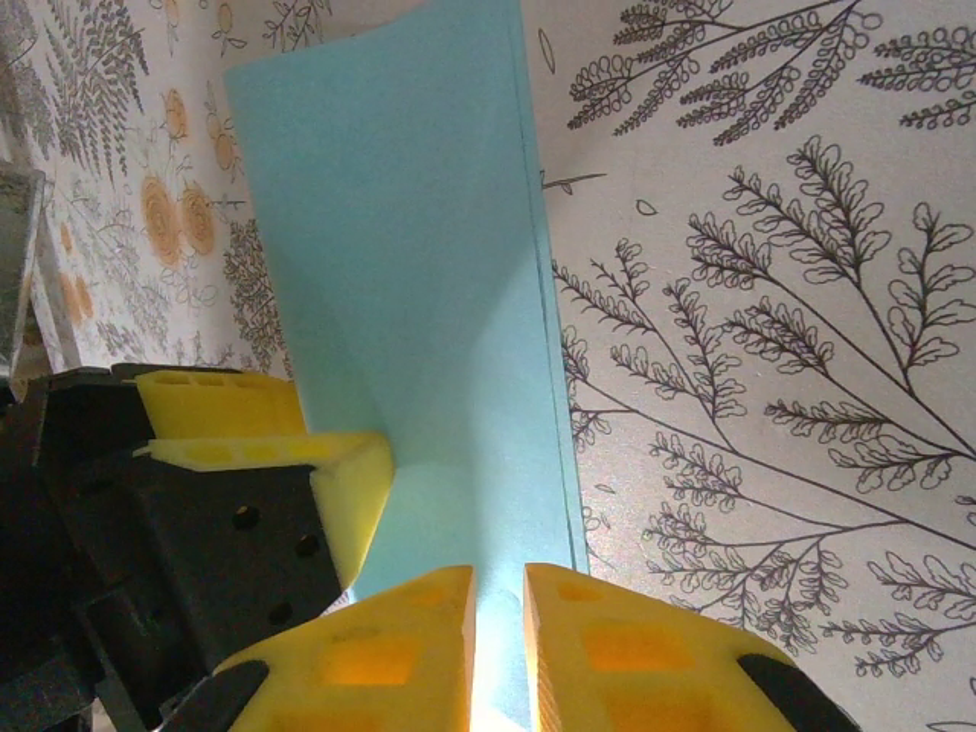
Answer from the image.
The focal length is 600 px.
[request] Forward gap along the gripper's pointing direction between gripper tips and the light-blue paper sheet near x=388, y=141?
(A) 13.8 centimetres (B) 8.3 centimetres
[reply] B
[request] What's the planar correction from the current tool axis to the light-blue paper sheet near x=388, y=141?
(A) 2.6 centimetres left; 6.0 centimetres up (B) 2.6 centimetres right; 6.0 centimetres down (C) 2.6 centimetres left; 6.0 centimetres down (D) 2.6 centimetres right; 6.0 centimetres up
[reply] A
